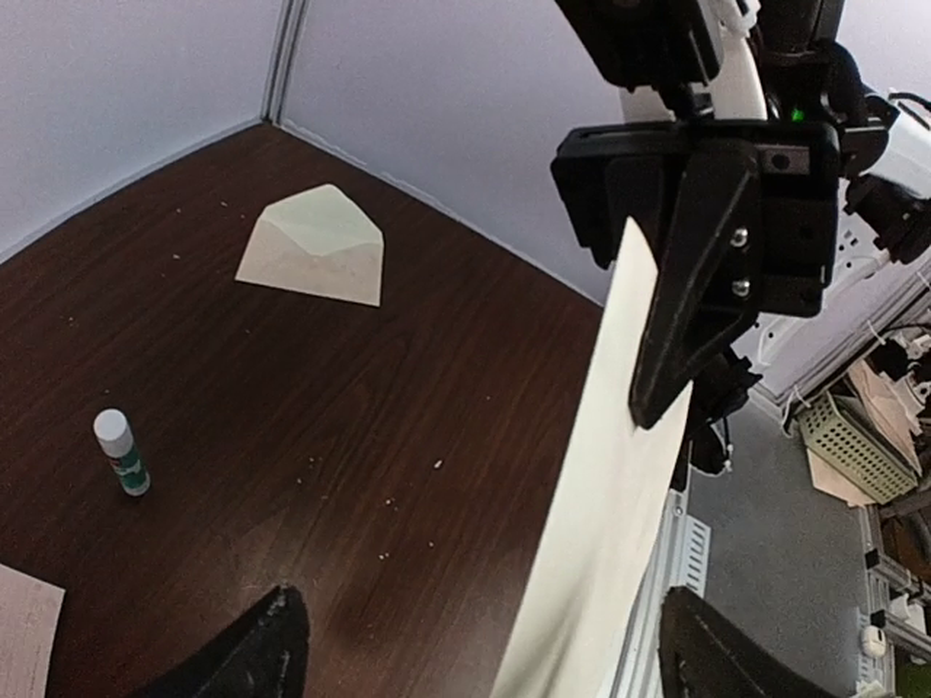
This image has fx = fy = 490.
what sideways move puts the gripper in line with the glue stick? I need it in cm.

left by 23.4

Along the approach axis only, how far from the fingertips to the glue stick? I need it in cm. Number only.

14.5

